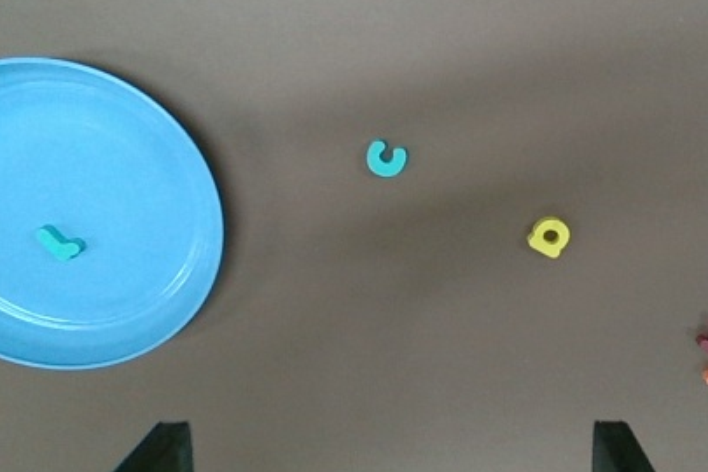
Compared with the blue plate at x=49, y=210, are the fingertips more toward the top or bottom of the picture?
bottom

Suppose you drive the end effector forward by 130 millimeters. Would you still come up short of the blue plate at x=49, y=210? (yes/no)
yes

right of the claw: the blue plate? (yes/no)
no

